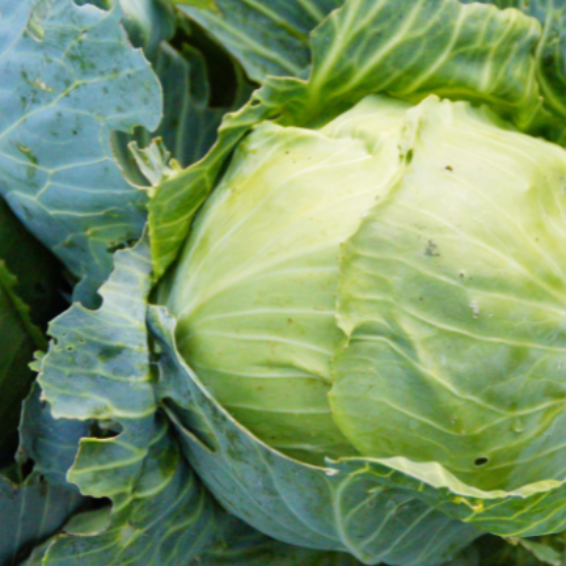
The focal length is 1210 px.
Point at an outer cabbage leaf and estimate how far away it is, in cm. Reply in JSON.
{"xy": [129, 439], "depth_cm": 48.5}
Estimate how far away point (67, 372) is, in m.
0.476
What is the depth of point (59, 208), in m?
0.531
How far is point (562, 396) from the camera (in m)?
0.494
